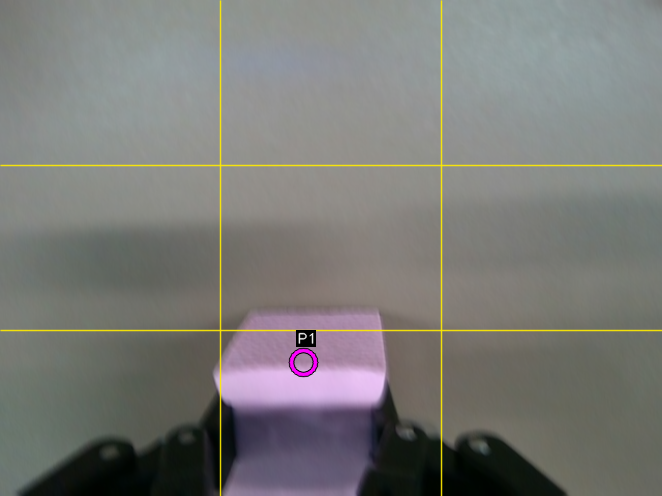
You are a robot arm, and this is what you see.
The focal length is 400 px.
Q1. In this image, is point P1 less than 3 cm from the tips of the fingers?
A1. No.

